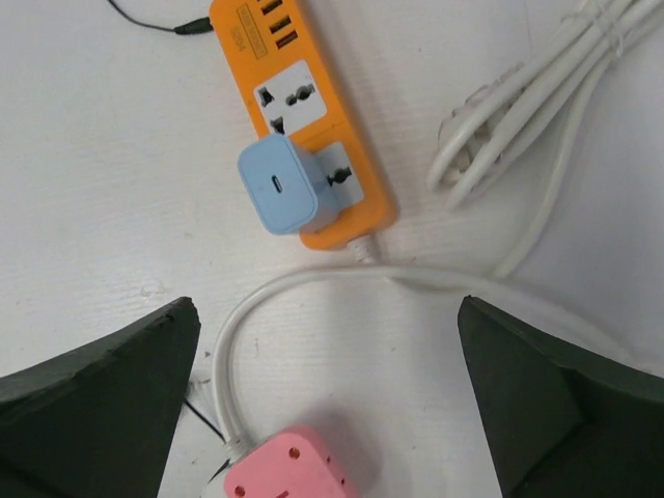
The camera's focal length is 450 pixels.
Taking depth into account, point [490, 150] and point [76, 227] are 28.4cm apart.
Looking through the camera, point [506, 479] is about 11.1cm away.
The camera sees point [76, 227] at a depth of 32.1cm.
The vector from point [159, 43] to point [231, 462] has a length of 27.5cm.
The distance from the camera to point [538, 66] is 19.7cm.
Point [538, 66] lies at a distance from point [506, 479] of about 17.0cm.
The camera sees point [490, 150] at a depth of 19.5cm.
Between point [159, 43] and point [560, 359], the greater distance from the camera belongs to point [159, 43].
